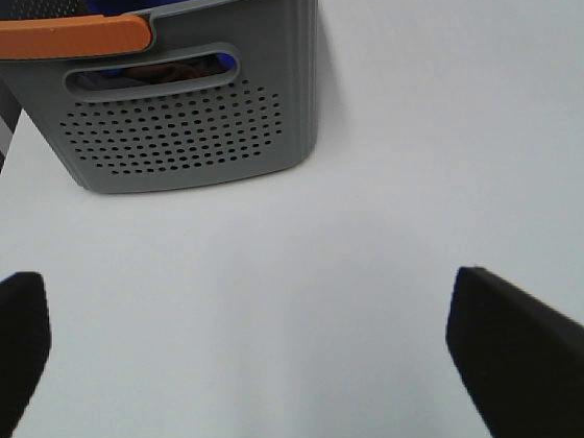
Q: If the camera wanted to lean toward the grey basket at (x=189, y=121), which way would it lean, right or left?
A: left
Q: Say the orange handle at (x=43, y=31) is blown leftward. Does it drift toward the middle or the edge of the image?
A: the edge
Q: Does the right side of the frame lie nearer to the grey basket at (x=189, y=121) than the left side does?
A: no
